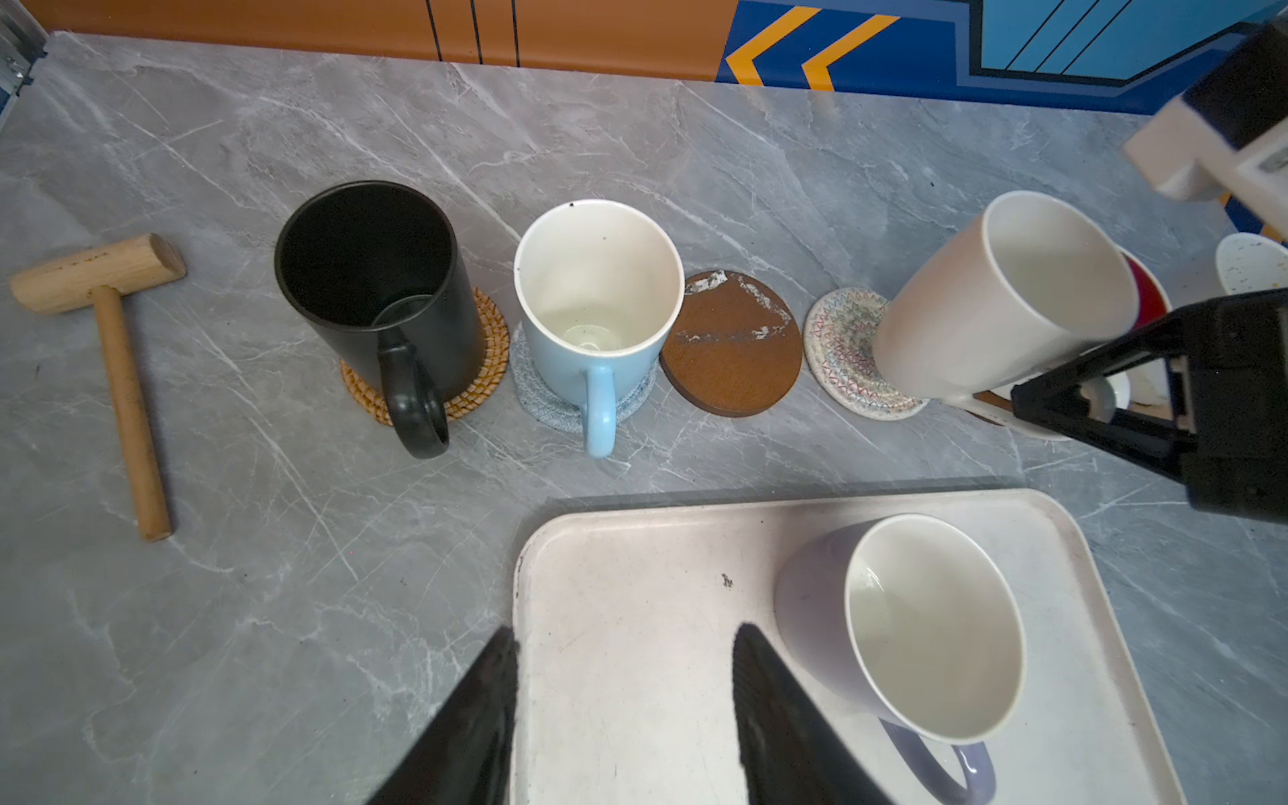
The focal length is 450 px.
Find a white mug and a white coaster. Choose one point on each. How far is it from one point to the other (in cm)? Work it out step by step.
White mug: at (1004, 293), depth ≈ 20.8 cm
White coaster: at (844, 354), depth ≈ 34.5 cm
Gap across the image ≈ 1.7 cm
Depth gap = 34.5 - 20.8 = 13.7 cm
Straight-line distance = √(gap across the image² + depth gap²) = √(1.7² + 13.7²) = 13.8 cm
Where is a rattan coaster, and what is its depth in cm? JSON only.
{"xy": [488, 363], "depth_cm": 30.6}
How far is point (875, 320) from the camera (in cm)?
36.2
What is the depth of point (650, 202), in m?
0.38
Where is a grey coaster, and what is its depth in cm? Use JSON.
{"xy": [536, 405], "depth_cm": 30.0}
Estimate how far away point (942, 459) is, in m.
0.33
